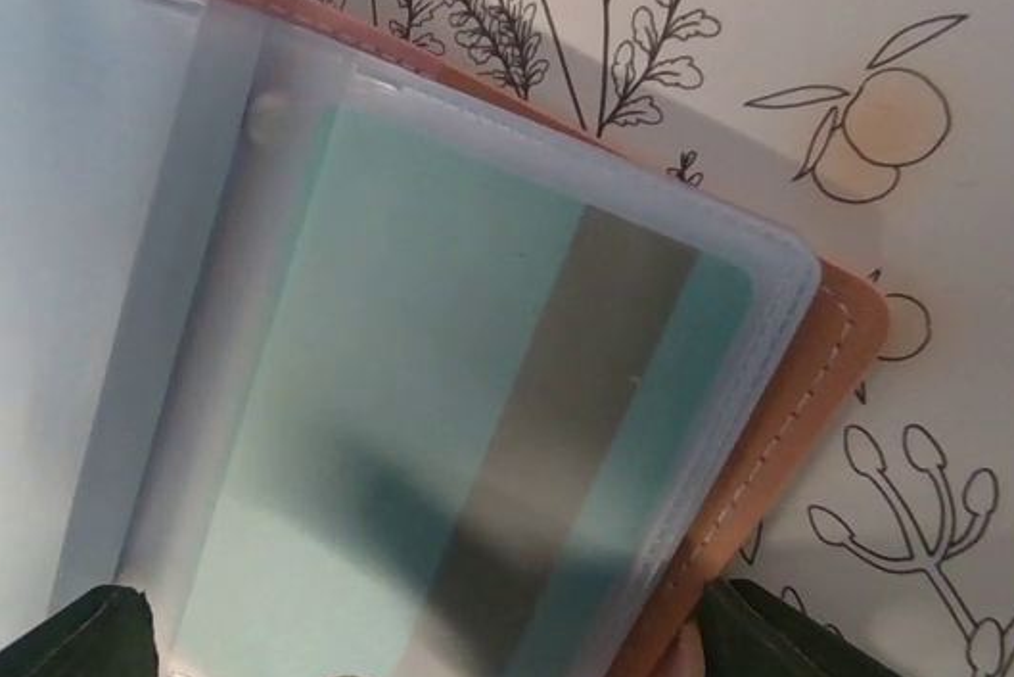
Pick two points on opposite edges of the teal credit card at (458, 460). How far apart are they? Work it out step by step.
True span ≈ 5.2 cm
Edges: (248, 396), (659, 521)
Span in the image = √((659 - 248)² + (521 - 396)²) = 430 px
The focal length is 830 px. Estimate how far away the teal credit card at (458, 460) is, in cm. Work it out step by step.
Distance from the camera = focal length · true span / span in the image = 830 · 5.2 / 430 = 10.0 cm
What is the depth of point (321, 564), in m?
0.109
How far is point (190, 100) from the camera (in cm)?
9.2
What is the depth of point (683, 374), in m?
0.085
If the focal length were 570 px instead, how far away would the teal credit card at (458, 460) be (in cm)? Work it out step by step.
Distance from the camera = focal length · true span / span in the image = 570 · 5.2 / 430 = 6.9 cm
